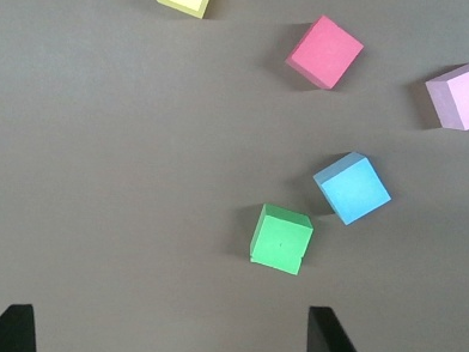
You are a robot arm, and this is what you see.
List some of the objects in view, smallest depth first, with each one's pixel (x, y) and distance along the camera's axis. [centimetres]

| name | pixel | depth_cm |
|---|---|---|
| light pink block | [326, 52] | 52.7 |
| blue cube | [352, 186] | 54.6 |
| green cube | [281, 236] | 55.9 |

